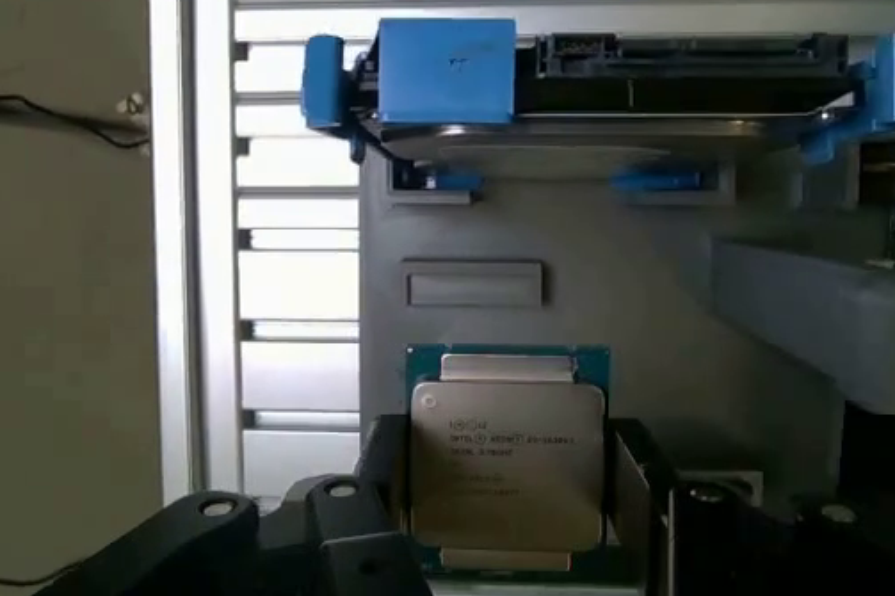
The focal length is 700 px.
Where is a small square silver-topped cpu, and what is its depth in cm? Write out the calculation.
Position in the image: (506, 465)
Edge pixels: (505, 550), (509, 379)
Apparent size = sqrt((509 - 505)**2 + (550 - 379)**2) = 171 px
Actual size ~ 3.3 cm
Depth = focal length * actual size / apparent size = 700 * 3.3 / 171 = 13.5 cm
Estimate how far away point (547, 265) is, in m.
0.281
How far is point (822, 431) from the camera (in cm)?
27.6
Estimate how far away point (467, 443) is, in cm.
13.8
